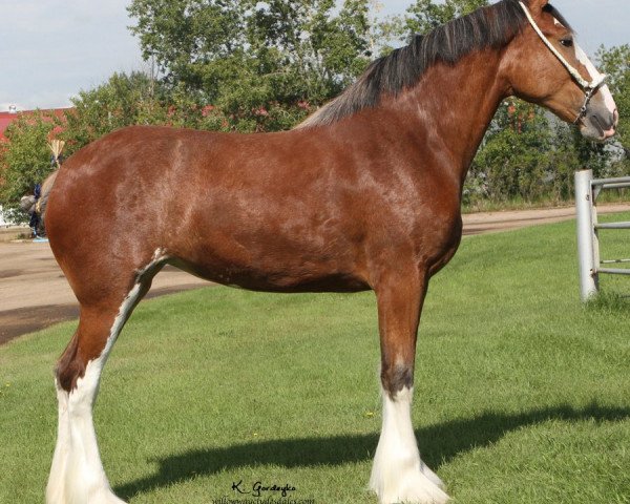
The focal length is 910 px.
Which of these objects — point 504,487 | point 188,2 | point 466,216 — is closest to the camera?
point 504,487

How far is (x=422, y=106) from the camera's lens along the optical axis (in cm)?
531

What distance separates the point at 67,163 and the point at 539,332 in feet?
18.4

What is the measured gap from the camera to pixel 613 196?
104 feet

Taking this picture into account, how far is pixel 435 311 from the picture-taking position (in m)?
12.9

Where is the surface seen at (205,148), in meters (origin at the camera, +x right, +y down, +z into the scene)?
(-0.63, -0.60, 5.25)

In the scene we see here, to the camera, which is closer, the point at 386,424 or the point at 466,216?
the point at 386,424

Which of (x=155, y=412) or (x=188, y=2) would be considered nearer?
(x=155, y=412)

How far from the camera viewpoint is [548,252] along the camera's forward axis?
16.5 m

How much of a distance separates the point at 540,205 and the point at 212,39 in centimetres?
3120

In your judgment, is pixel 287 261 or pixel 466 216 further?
pixel 466 216

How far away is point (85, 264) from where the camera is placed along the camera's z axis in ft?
16.8

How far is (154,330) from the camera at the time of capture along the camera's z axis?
505 inches

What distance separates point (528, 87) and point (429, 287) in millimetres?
9422

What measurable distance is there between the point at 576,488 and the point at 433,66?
2.50 metres

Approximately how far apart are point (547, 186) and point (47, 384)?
2887 centimetres

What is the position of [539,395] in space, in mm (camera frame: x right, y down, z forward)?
(1774, 1134, 7188)

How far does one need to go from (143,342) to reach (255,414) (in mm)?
4821

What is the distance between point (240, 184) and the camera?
5090 millimetres

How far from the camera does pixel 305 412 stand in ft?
24.1

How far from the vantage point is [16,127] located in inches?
1679

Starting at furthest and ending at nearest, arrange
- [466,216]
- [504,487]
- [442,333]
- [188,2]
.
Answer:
[188,2], [466,216], [442,333], [504,487]

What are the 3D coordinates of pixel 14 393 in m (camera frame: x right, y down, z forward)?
(-3.07, 1.44, 9.28)
